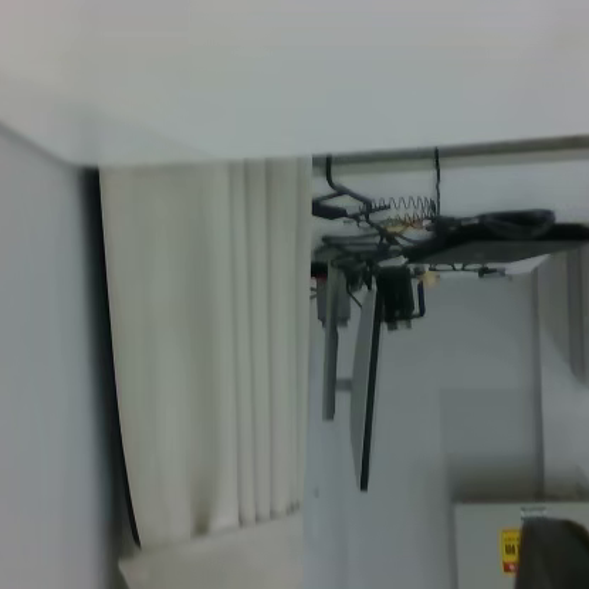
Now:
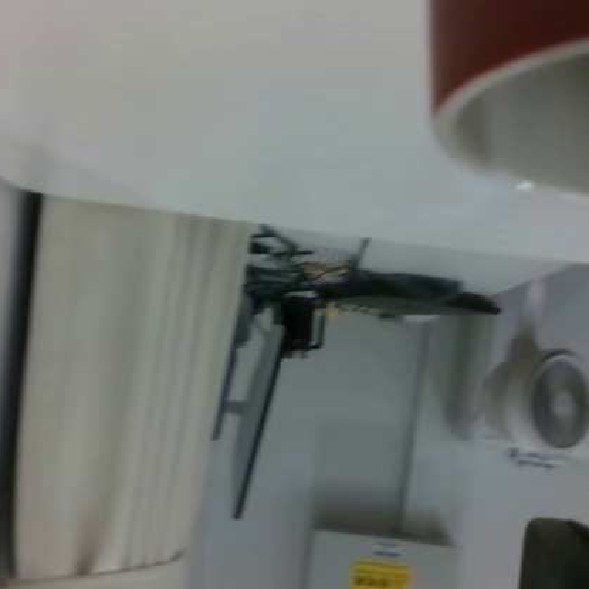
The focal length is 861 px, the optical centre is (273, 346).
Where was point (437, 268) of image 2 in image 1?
[523, 198]
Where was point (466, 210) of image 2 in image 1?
[510, 72]
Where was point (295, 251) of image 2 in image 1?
[372, 208]
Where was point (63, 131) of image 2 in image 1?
[86, 74]
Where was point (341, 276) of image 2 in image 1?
[426, 229]
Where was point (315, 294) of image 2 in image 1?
[406, 258]
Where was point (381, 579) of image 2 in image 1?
hidden
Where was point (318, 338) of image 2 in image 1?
[420, 306]
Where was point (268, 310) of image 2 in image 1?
[364, 285]
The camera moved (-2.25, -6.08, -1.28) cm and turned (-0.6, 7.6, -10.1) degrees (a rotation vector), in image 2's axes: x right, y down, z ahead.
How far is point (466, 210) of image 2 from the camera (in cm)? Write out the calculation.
Same point in image 1: (510, 72)
Lens distortion: small
With the camera's turn undone = (510, 72) rotated by (0.6, -7.6, 10.1) degrees = (435, 105)
Disparity in y = 105 − 210 = -105 px
Pixels from centre = 105 − 346 = -241 px
Depth = (focal length × move down − pixels from centre × move ahead) ÷ disparity = (861 × (-6.08) − (-241) × (-1.28)) ÷ (-105) = (-5234.88 − 308.48) ÷ (-105) = -5543.36 ÷ (-105) = 52.8 cm
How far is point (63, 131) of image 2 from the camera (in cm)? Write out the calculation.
Same point in image 1: (86, 74)
Lens distortion: small
With the camera's turn undone = (86, 74) rotated by (0.6, -7.6, 10.1) degrees = (16, 14)
Disparity in y = 14 − 131 = -117 px
Pixels from centre = 14 − 346 = -332 px
Depth = (focal length × move down − pixels from centre × move ahead) ÷ disparity = (861 × (-6.08) − (-332) × (-1.28)) ÷ (-117) = (-5234.88 − 424.96) ÷ (-117) = -5659.84 ÷ (-117) = 48.4 cm
